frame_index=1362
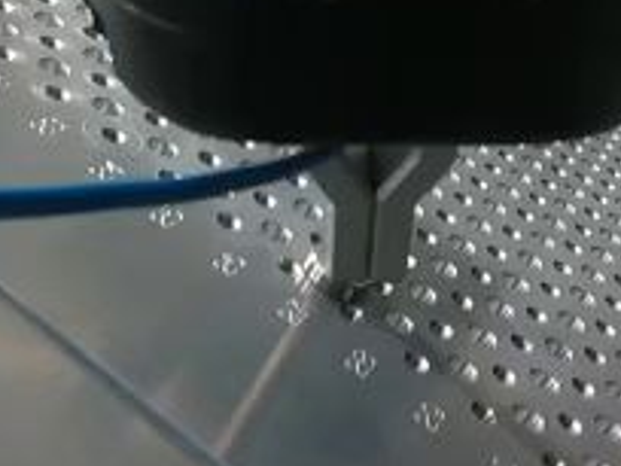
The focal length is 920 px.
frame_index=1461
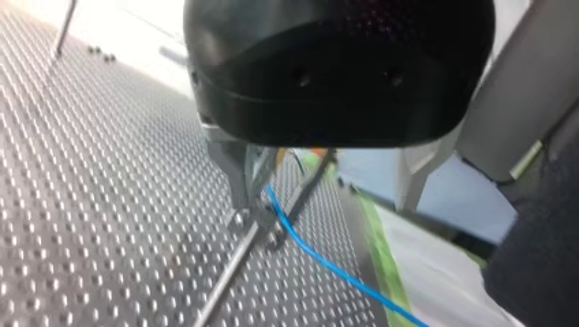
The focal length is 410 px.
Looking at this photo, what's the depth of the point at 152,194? 42.1cm.
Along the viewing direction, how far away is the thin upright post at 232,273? 21.9cm.
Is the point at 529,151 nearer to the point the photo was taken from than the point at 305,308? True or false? False.
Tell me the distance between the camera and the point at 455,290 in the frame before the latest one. 26.5cm.
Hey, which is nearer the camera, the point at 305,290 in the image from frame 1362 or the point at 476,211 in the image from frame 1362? The point at 305,290 in the image from frame 1362.
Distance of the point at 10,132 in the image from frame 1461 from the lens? 38.5cm.
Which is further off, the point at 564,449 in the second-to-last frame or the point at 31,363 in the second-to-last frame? The point at 564,449 in the second-to-last frame.
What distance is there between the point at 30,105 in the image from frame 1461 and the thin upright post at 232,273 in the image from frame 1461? 36.9cm.
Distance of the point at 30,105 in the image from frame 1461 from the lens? 45.4cm.
